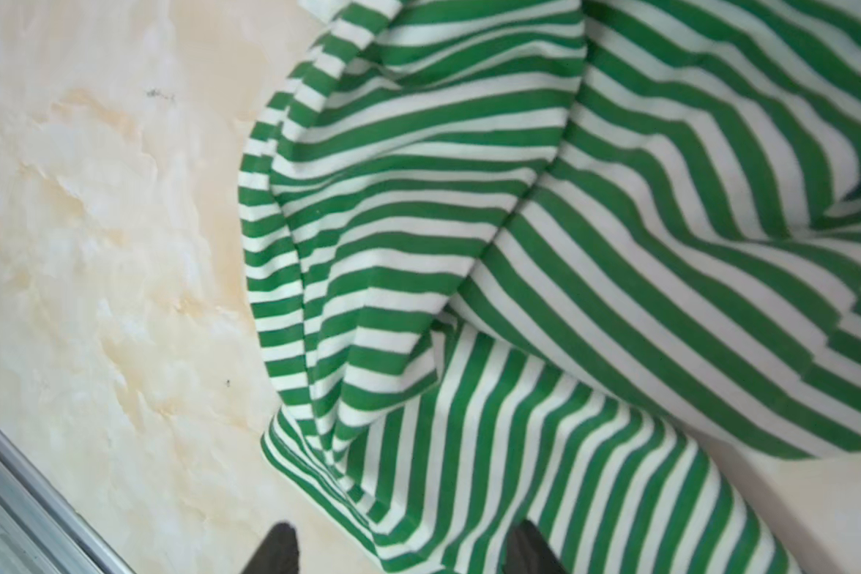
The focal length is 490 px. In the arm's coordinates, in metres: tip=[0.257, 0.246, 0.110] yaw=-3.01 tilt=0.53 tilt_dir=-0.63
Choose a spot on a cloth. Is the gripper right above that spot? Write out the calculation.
Cloth: pixel (603, 227)
Where the gripper would land: (472, 414)
Gap right in the image ≈ 0.035 m
Gap up in the image ≈ 0.055 m
Image right, in the arm's axes = (cos(yaw), sin(yaw)) = (cos(-3.01), sin(-3.01)) = (-0.991, -0.131)
Image up, in the arm's axes = (-sin(yaw), cos(yaw)) = (0.131, -0.991)
Move = gap right × image right + gap up × image up = 0.035 × (-0.991, -0.131) + 0.055 × (0.131, -0.991) = (-0.027, -0.059) m
New position = tip + move = (0.257, 0.246) + (-0.027, -0.059) = (0.230, 0.187) m
Length of the move = √((-0.027)² + (-0.059)²) = 0.065 m
Lined up (within 0.02 m)? 0.065 ≥ 0.02, so no
